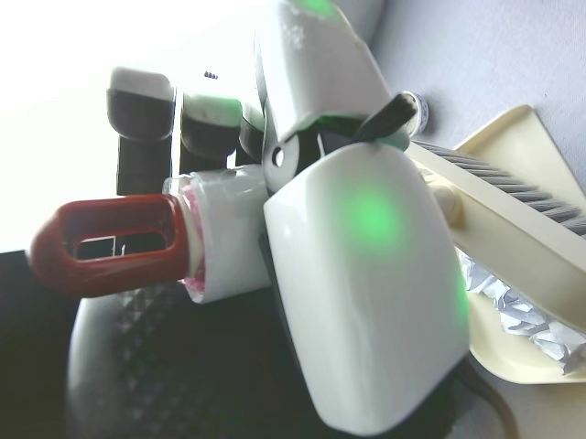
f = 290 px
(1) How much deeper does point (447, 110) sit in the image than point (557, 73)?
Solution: Taking point (557, 73) as the reference, point (447, 110) is farther away by 0.074 metres.
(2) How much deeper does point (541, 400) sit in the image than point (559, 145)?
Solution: Taking point (559, 145) as the reference, point (541, 400) is farther away by 0.043 metres.
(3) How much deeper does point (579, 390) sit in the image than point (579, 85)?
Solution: Taking point (579, 85) as the reference, point (579, 390) is farther away by 0.031 metres.
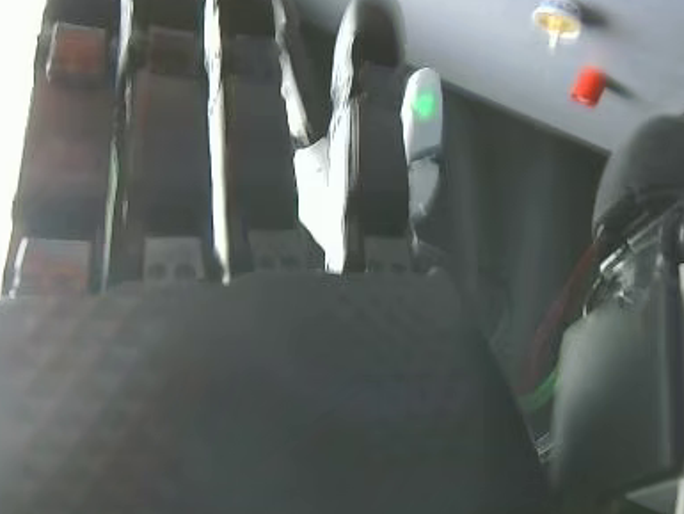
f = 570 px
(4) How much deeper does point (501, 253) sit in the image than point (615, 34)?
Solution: Taking point (615, 34) as the reference, point (501, 253) is farther away by 0.411 metres.
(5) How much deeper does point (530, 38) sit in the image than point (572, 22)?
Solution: Taking point (572, 22) as the reference, point (530, 38) is farther away by 0.118 metres.
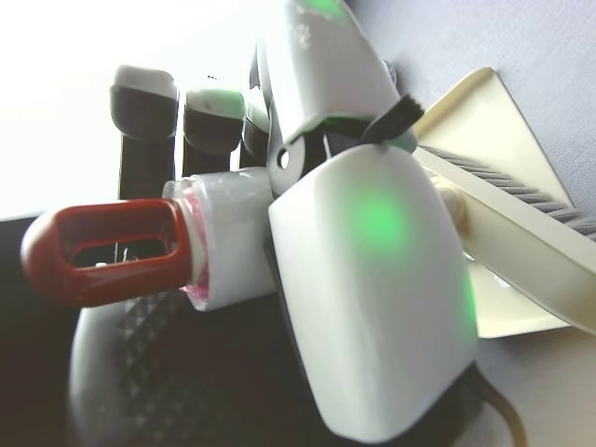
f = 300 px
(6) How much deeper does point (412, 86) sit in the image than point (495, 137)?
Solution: Taking point (495, 137) as the reference, point (412, 86) is farther away by 0.053 metres.
